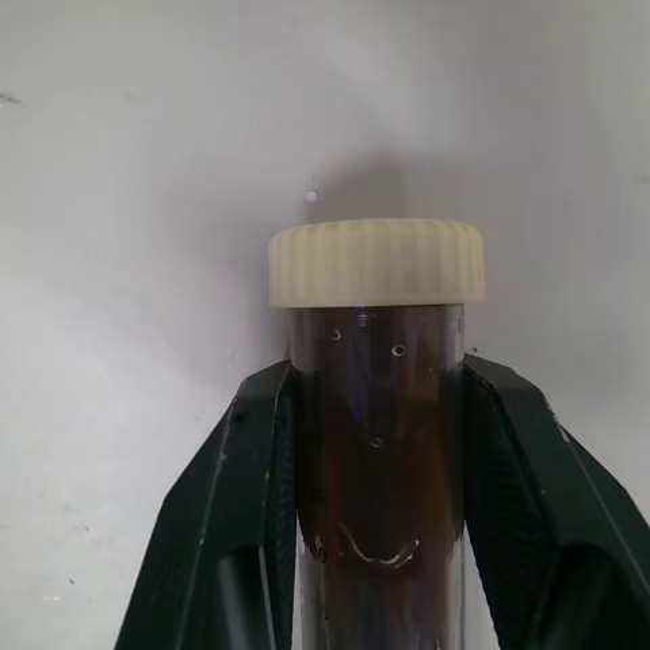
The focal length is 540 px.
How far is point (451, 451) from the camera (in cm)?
8.1
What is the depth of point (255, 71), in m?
0.097
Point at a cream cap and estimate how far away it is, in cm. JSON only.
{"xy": [377, 262], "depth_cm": 7.6}
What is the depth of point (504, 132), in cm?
9.9
